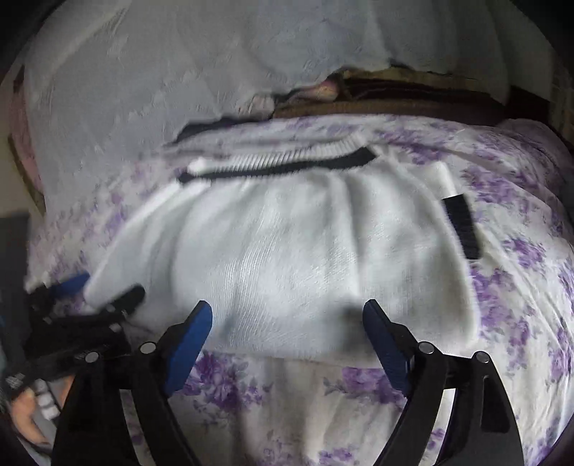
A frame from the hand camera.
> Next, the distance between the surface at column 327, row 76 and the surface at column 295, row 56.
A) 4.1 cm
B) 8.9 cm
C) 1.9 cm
B
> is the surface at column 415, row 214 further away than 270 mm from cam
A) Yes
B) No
B
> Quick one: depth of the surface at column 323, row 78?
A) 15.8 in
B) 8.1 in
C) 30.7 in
A
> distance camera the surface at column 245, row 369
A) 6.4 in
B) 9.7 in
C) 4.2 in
C
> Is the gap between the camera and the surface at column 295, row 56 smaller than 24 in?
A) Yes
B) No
A
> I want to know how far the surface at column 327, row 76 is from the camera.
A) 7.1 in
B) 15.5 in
B
